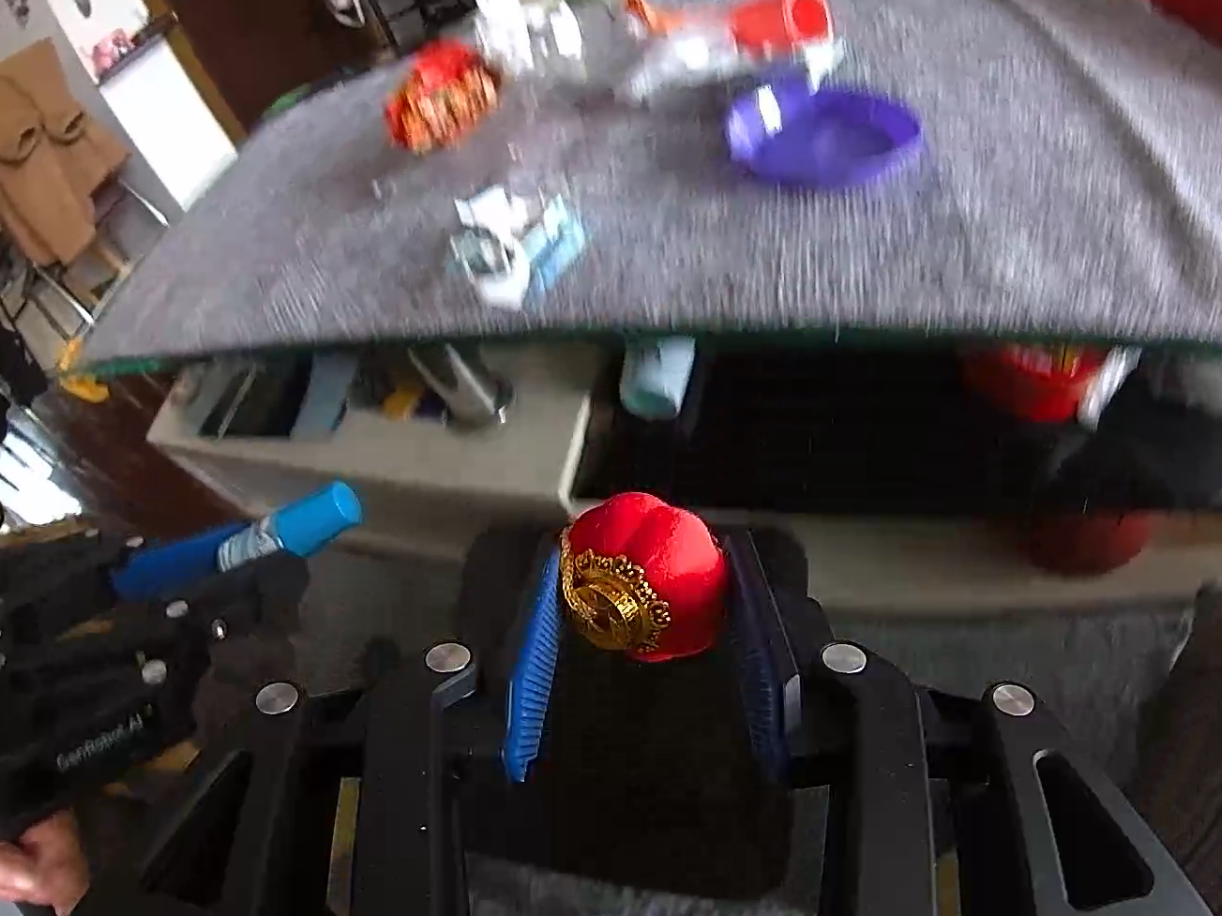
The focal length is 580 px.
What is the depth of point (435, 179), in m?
0.277
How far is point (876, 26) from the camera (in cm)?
27.8
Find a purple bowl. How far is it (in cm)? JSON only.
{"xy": [824, 134], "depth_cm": 21.1}
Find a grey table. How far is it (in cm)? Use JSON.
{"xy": [1016, 244], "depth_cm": 15.4}
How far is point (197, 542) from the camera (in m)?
0.152
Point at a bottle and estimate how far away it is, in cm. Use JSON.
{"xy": [283, 529], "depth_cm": 15.3}
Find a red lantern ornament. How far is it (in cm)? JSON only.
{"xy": [651, 572], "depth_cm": 10.3}
